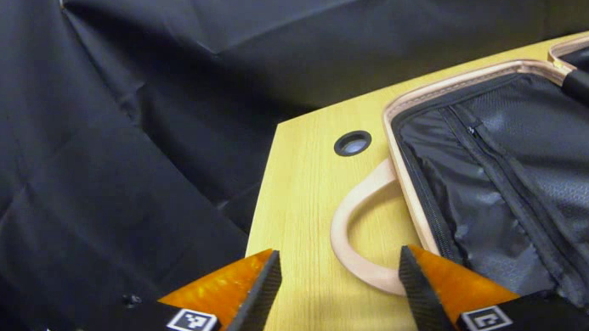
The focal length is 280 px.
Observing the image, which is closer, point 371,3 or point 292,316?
point 292,316

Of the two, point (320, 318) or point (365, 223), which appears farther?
point (365, 223)

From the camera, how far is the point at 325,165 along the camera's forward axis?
0.326 m

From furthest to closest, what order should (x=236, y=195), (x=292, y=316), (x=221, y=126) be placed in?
1. (x=236, y=195)
2. (x=221, y=126)
3. (x=292, y=316)

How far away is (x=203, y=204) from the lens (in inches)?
19.36

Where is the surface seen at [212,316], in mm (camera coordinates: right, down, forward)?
(-31, 59, 76)

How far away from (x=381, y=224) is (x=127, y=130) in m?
0.420

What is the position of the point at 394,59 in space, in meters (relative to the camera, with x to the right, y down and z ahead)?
(0.145, -0.178, 0.349)

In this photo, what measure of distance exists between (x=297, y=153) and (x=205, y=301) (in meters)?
0.291

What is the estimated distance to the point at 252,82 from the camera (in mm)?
394

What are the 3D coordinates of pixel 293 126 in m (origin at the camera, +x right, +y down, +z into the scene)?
(-0.002, -0.072, 0.430)

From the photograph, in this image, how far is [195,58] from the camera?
36.7cm

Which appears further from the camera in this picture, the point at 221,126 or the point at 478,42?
the point at 221,126

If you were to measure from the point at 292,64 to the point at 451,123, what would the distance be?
0.250 meters

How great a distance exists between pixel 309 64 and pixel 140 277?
0.527 m

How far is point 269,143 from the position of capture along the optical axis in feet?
1.563

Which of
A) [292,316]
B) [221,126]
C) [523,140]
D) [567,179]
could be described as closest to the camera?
[567,179]

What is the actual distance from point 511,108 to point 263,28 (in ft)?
1.083

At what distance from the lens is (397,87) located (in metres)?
0.374

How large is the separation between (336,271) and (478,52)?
411mm

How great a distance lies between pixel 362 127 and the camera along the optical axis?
1.132 ft

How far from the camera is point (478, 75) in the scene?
0.211m

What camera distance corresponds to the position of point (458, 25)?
29.0cm
